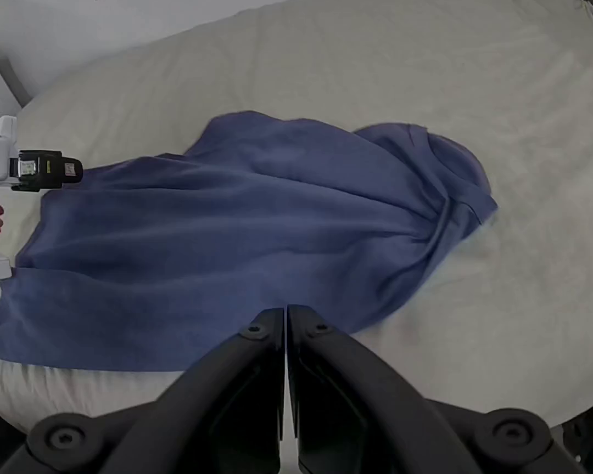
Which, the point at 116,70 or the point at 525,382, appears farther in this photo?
the point at 116,70

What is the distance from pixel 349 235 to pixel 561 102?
0.37 m

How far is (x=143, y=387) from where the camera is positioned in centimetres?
23.3

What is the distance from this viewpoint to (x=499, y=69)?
1.194ft

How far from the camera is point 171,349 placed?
23.5cm

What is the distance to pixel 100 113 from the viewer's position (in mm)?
564

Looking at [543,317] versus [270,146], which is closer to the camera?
[543,317]

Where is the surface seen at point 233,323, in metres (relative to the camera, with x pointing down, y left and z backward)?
(0.070, 0.049, -0.241)

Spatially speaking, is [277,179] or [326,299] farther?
[277,179]

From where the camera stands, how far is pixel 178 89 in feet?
1.75

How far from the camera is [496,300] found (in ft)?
0.70

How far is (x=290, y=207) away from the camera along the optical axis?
280mm

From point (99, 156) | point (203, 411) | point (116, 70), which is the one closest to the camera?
point (203, 411)

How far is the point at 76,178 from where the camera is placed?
0.38 meters

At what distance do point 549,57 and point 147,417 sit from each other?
0.64 m

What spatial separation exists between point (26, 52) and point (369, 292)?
1.69m

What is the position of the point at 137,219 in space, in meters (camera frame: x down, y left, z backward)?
(-0.013, 0.175, -0.317)

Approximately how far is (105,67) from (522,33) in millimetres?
1208

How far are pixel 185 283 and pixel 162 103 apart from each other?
40.8 centimetres

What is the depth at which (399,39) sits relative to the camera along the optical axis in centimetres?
47.1

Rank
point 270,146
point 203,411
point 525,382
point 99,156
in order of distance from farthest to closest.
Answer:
point 99,156
point 270,146
point 525,382
point 203,411

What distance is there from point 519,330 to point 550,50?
50.5 cm

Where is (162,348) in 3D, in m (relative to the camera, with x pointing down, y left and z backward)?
(0.096, 0.108, -0.236)
